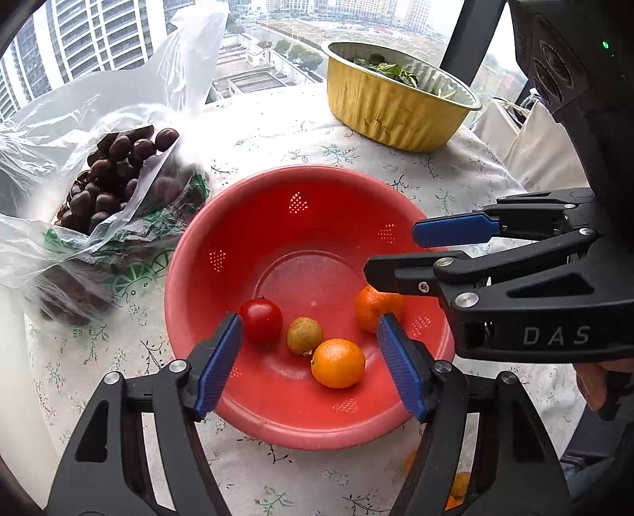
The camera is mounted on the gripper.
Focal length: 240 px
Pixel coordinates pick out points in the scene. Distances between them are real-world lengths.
A straight line from the spot at pixel <298, 243> to the spot at pixel <176, 325> would be 12.1 centimeters long.
Between the spot at pixel <102, 285> and the spot at pixel <176, 325>, the one that lies farther from the camera is the spot at pixel <102, 285>.
Looking at the spot at pixel <213, 297> and the spot at pixel <161, 392>, the one further back is the spot at pixel <213, 297>.
Measured from the camera, the farther of the spot at pixel <408, 88> and the spot at pixel <414, 445> is the spot at pixel <408, 88>.
In camera coordinates, the spot at pixel <298, 243> has a depth of 20.9 centimeters.
The distance from the spot at pixel <213, 297> to the spot at pixel <408, 88> is 27.0 centimeters.
